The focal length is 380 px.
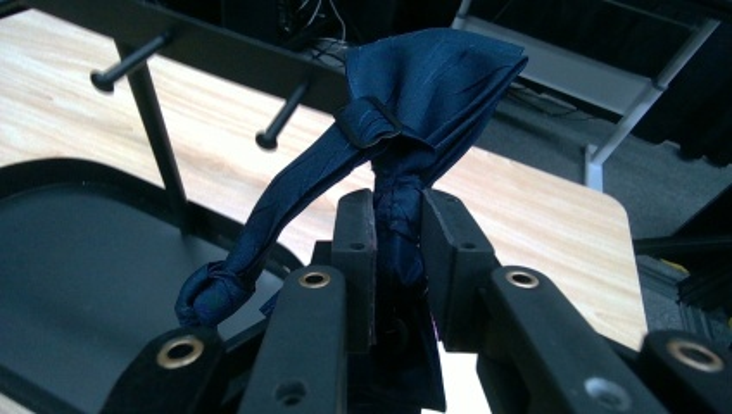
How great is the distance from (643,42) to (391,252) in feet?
5.907

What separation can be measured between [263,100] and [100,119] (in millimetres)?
170

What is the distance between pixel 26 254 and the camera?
27.7 centimetres

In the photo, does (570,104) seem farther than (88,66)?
Yes

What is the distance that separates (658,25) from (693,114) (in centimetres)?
61.9

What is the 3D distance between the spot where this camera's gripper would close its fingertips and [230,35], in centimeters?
11.4

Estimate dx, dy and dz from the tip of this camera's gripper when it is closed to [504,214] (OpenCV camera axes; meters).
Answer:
(0.136, 0.002, 0.278)

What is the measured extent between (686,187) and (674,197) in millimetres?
134

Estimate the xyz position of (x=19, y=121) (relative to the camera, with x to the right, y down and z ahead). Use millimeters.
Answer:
(-341, -84, 368)

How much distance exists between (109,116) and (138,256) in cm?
19.4

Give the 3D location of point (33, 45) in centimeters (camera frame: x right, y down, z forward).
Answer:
(-40.3, -19.6, 45.3)

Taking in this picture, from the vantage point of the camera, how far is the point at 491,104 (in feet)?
0.353

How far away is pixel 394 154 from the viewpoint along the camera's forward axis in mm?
104

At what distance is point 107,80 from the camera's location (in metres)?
0.143

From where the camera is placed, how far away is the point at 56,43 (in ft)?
1.516

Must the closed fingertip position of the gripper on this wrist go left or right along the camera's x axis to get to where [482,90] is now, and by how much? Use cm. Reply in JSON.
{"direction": "right", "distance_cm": 2.5}

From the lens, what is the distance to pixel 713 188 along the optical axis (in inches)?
65.55

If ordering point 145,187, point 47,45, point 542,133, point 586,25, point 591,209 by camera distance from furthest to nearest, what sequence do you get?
point 542,133
point 586,25
point 47,45
point 591,209
point 145,187

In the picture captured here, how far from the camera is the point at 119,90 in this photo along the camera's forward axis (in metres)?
0.425

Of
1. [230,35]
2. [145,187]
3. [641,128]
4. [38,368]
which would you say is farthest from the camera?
[641,128]

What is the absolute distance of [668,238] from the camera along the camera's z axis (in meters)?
1.153

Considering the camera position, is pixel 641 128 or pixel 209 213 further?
pixel 641 128

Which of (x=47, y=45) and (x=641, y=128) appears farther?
(x=641, y=128)

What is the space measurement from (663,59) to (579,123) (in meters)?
0.466

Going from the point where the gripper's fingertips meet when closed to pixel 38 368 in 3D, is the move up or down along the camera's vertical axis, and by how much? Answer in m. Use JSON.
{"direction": "down", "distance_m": 0.094}

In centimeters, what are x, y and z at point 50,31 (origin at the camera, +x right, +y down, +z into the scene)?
(-40.4, -22.5, 47.9)

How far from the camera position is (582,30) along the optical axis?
149.5 cm
